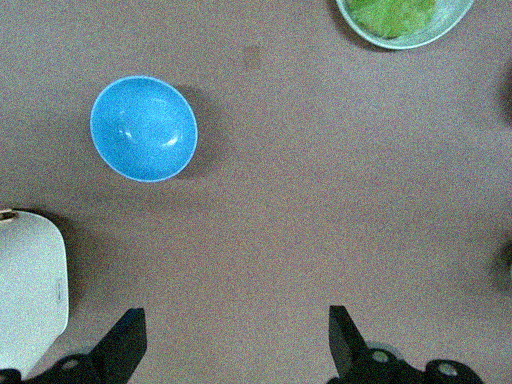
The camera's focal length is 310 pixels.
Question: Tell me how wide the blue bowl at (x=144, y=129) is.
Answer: 13.3 cm.

